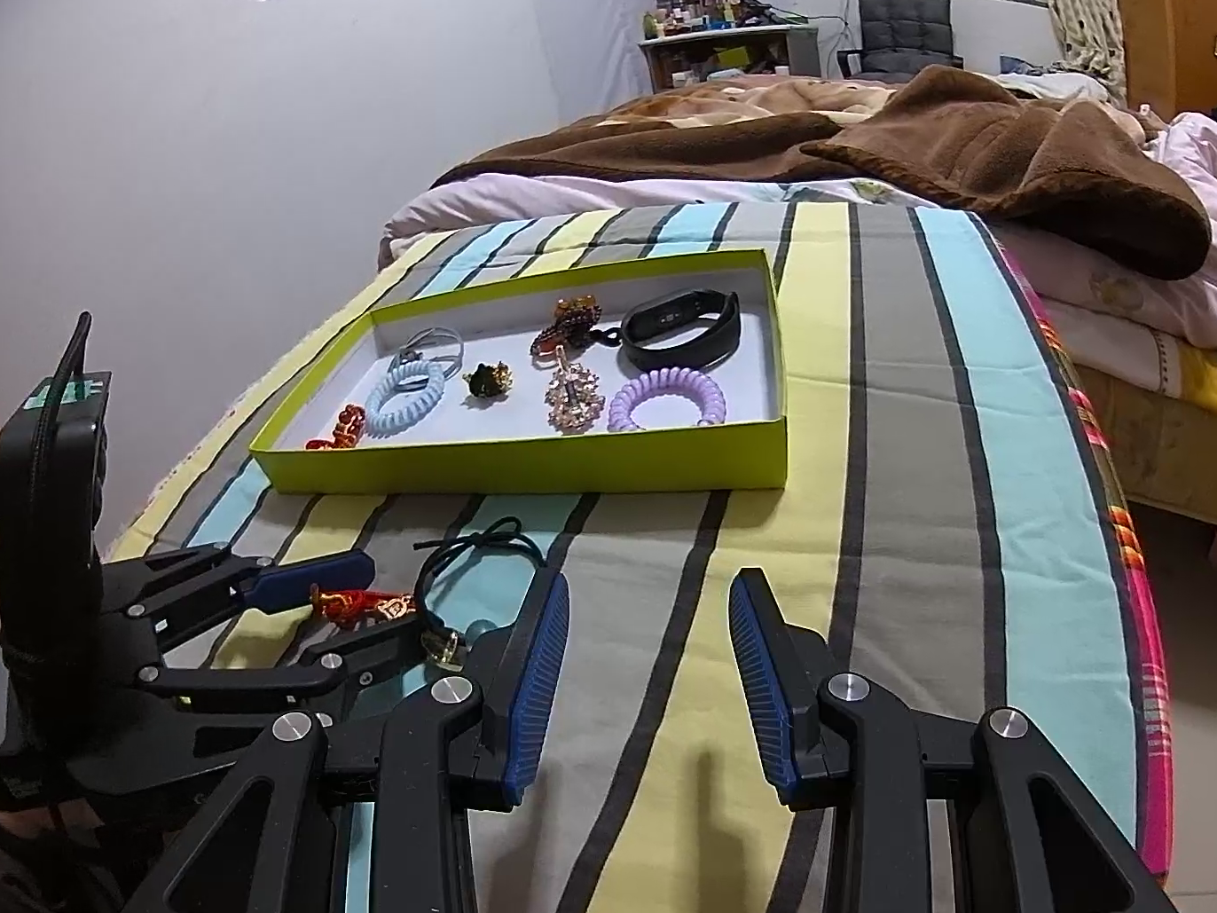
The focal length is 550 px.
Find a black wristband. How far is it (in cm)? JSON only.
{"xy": [655, 318], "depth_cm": 28.9}
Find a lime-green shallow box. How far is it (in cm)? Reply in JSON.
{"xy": [468, 447], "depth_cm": 20.9}
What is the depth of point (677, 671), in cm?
15.8
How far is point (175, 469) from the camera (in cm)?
31.2
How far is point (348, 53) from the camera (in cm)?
103.7
